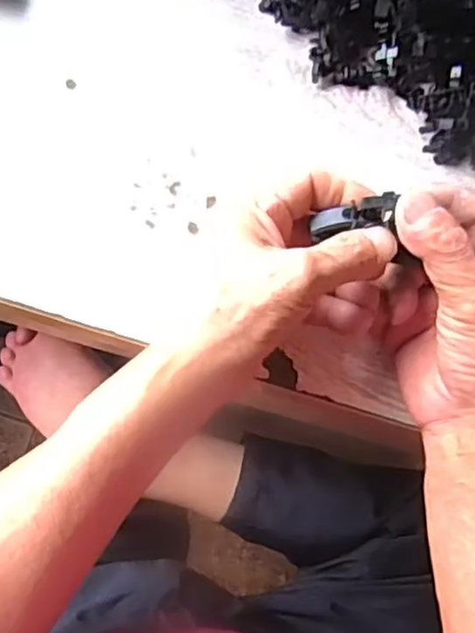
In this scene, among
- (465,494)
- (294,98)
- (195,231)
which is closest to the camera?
(465,494)

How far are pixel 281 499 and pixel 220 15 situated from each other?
14.73 inches

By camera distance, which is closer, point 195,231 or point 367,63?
point 195,231

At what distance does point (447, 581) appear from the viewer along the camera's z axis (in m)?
0.335

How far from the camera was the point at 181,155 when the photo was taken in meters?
0.400

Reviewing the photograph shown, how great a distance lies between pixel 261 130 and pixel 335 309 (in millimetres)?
132

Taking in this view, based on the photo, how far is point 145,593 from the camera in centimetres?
43.2

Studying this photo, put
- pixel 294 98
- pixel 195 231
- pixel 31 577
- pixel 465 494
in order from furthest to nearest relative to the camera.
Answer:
1. pixel 294 98
2. pixel 195 231
3. pixel 465 494
4. pixel 31 577

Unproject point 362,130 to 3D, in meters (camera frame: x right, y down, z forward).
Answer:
(0.075, -0.112, 0.434)

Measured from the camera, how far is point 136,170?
0.392m

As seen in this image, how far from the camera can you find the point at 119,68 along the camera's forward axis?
1.332 feet

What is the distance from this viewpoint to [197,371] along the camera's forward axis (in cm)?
29.4

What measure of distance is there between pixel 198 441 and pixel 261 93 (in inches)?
11.18

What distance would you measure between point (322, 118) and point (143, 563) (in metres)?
0.337

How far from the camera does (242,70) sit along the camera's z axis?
42.6 centimetres

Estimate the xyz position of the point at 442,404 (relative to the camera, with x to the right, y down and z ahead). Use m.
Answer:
(0.103, 0.047, 0.337)

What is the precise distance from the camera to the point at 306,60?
43.5 cm

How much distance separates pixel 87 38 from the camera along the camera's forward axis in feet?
1.331

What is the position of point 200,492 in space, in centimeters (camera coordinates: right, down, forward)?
(-3.3, 15.5, 53.6)

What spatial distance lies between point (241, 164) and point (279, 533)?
0.320 meters

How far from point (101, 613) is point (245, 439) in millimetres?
207

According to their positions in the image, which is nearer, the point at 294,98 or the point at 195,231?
the point at 195,231

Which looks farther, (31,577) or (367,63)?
(367,63)
